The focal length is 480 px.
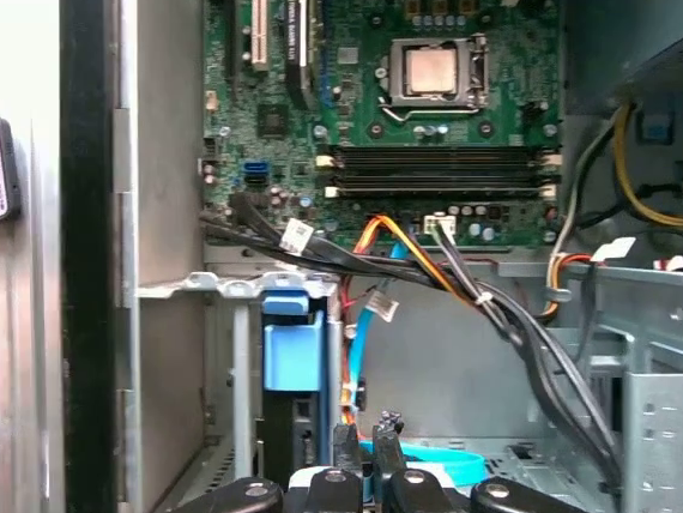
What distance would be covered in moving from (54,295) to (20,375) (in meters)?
0.067

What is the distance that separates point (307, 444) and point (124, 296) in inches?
3.71

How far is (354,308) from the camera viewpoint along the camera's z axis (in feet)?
0.974

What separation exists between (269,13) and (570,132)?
225 millimetres

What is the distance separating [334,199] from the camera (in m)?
0.327

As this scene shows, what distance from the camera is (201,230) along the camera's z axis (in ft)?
1.081

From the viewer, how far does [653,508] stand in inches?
7.16

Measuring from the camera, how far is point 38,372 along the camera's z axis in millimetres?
353

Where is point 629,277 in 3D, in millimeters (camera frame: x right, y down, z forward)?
(142, 10, 232)

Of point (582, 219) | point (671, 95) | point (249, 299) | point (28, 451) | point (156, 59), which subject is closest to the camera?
point (249, 299)

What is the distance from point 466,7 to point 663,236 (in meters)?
0.207

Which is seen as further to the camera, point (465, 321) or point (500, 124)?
point (465, 321)

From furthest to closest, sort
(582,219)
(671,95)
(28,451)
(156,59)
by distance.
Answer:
(28,451) > (582,219) > (671,95) > (156,59)

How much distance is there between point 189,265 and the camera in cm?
30.6

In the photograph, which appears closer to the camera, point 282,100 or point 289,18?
point 289,18

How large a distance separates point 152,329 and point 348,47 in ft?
0.734

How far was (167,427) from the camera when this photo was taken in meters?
0.263

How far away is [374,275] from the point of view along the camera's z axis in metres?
0.277

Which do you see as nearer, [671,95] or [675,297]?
[675,297]

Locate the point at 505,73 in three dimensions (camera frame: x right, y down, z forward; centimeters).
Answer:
(11.2, -12.5, 32.3)

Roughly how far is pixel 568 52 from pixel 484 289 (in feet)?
0.597

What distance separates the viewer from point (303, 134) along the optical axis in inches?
12.89

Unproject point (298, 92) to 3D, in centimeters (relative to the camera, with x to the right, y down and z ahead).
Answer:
(-2.4, -9.2, 26.8)
